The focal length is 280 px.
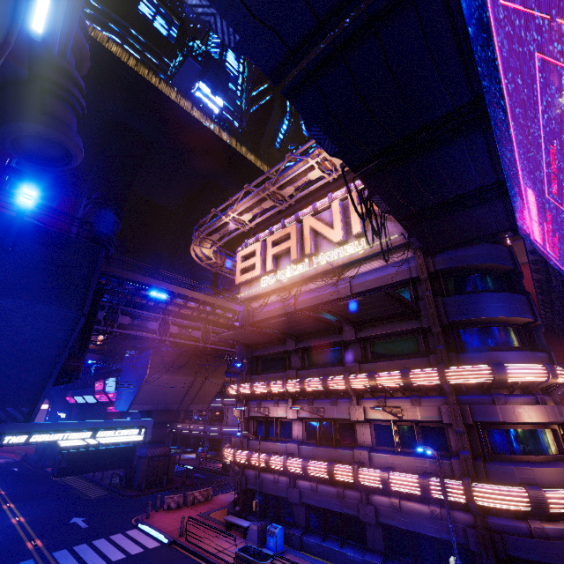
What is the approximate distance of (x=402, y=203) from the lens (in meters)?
12.1

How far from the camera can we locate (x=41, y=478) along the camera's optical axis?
114ft

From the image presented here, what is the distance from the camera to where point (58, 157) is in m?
12.0

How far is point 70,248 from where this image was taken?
10047mm

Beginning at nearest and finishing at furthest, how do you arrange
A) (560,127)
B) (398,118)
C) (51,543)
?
1. (560,127)
2. (398,118)
3. (51,543)

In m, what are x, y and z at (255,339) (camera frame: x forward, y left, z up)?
(22.58, 2.15, -4.62)

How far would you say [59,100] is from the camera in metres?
11.2

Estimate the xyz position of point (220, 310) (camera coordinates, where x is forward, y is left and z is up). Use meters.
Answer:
(33.88, 7.36, -3.44)

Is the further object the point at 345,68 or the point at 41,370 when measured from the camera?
the point at 41,370

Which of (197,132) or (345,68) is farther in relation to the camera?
(197,132)

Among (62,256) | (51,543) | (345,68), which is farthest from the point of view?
(51,543)

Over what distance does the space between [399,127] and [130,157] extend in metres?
76.4

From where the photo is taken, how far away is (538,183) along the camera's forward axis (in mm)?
7805

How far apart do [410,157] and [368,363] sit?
11.9 metres

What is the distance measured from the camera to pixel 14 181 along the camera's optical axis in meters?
59.8

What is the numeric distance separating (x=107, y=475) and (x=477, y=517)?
40431mm

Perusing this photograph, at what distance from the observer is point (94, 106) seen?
61.5 m

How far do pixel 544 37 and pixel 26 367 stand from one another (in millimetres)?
15267

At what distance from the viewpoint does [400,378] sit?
14797 mm

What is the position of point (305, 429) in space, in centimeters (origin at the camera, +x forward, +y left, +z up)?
(1923, -159, -1007)

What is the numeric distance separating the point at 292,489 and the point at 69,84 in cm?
2395

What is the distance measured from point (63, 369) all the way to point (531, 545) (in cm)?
1938

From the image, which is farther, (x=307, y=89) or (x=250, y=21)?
(x=307, y=89)
